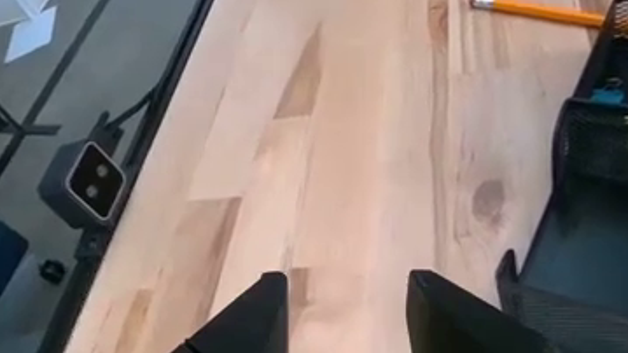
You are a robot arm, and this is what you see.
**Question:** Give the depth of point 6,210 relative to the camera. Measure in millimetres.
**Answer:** ~1900 millimetres.

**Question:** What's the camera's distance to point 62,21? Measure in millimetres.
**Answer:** ~2774 millimetres.

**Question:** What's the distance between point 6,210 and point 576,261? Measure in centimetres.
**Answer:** ~201.0 centimetres.

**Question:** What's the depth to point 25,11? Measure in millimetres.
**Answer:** ~2849 millimetres.

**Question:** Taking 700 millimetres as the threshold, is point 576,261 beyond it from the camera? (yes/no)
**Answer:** No.

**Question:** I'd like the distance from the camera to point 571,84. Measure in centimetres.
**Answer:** ~34.7 centimetres.

